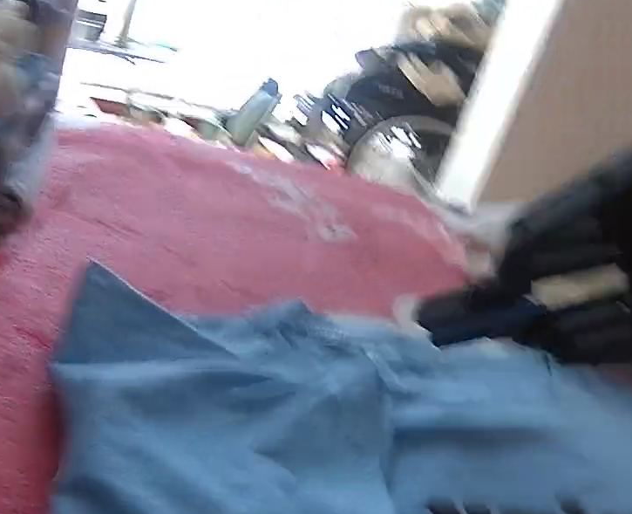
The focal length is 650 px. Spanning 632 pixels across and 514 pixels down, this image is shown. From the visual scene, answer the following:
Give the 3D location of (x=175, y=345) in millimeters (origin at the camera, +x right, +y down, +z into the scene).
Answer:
(-55, 33, 250)

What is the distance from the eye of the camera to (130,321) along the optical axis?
248 mm

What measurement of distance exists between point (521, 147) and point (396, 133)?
55.8cm

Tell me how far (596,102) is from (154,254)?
1688mm

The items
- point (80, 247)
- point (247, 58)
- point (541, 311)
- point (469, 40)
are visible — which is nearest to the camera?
point (541, 311)

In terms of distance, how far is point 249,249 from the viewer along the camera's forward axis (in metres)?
0.44

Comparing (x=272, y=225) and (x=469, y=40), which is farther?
(x=469, y=40)

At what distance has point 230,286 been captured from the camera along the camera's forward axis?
1.220ft

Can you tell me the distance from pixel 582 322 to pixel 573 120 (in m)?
1.65

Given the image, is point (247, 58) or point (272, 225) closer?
point (272, 225)

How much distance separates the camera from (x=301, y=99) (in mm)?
2338

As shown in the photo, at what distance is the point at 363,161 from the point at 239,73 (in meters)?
1.16

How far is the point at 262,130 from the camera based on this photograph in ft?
7.85

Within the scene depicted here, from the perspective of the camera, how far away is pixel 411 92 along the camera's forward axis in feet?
7.06

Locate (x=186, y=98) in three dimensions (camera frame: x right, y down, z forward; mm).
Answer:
(-635, -786, 3085)

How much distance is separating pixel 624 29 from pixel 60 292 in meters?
1.84

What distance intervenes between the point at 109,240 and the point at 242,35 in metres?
2.89

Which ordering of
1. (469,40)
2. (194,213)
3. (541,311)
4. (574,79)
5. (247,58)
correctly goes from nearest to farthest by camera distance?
(541,311) → (194,213) → (574,79) → (469,40) → (247,58)

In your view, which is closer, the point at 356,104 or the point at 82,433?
the point at 82,433

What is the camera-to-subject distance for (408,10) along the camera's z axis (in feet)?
7.41

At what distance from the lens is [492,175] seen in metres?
1.81

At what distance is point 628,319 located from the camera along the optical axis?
267 mm

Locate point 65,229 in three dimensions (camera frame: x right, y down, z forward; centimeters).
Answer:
(-15.4, -2.2, 38.3)
